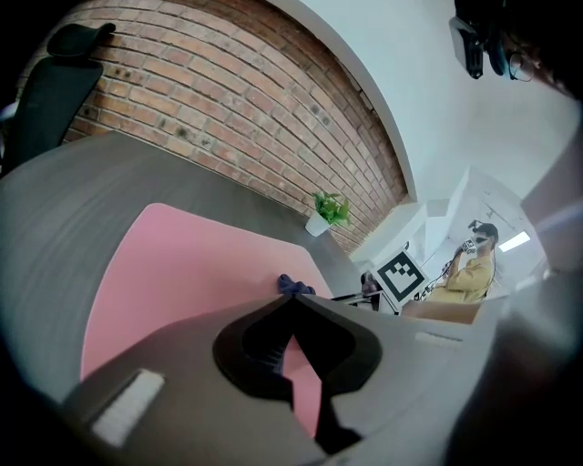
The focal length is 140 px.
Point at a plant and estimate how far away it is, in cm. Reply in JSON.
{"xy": [334, 211], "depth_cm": 60.6}
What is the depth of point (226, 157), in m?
0.476
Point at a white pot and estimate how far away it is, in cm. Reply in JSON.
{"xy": [316, 226], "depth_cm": 60.4}
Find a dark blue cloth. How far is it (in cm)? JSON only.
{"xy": [288, 287], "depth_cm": 24.7}
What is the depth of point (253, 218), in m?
0.411
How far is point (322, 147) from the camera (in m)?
0.585
